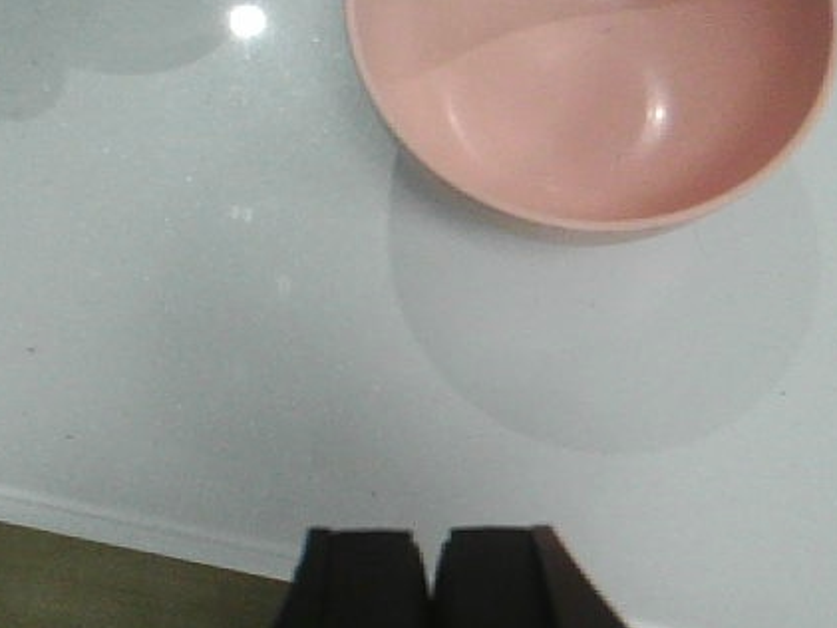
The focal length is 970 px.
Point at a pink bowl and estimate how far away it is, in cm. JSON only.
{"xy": [599, 54], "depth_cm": 30.1}
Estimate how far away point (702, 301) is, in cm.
30.1
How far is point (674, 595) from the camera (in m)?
0.275
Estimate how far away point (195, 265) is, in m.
0.300
